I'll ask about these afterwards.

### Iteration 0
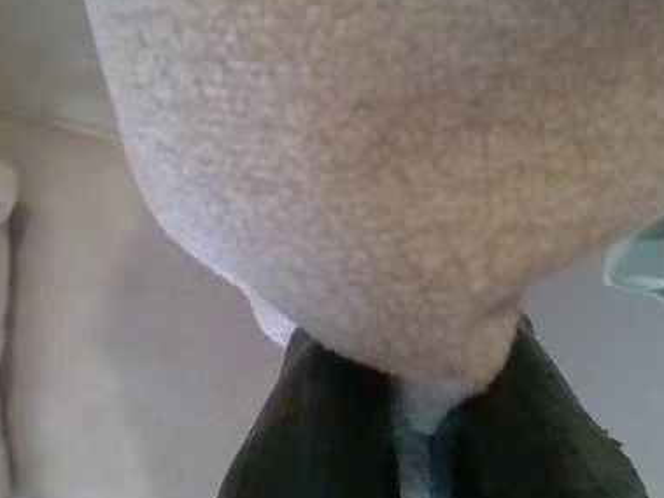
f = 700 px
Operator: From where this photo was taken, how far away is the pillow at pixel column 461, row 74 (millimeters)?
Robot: 55

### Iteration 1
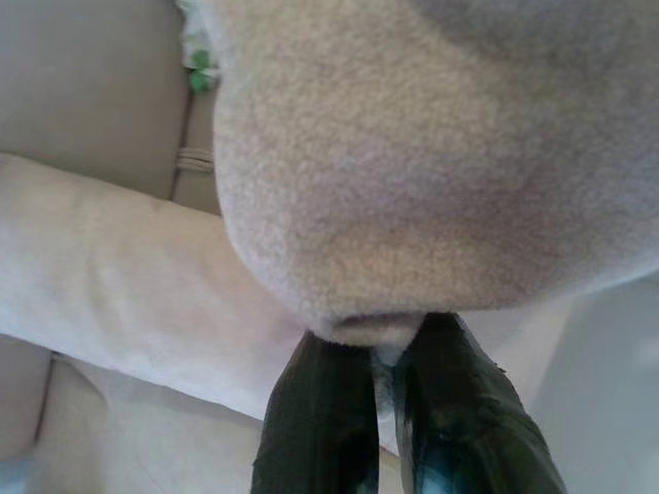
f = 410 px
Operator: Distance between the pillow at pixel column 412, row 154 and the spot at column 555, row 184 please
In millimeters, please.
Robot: 19
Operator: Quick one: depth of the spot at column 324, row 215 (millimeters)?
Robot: 57
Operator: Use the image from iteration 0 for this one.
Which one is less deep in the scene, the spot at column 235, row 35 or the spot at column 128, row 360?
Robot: spot at column 235, row 35
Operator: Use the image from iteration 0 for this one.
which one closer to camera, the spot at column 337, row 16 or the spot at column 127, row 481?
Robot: spot at column 337, row 16
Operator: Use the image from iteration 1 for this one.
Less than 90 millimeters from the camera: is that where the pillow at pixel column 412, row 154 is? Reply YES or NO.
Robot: YES
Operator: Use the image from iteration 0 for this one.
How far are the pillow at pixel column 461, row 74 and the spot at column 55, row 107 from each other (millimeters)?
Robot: 393
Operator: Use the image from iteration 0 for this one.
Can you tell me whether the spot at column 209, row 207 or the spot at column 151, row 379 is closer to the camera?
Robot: spot at column 209, row 207
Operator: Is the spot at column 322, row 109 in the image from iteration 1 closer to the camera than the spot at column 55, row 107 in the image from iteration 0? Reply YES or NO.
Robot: YES
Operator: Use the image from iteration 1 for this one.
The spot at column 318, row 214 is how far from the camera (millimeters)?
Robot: 57
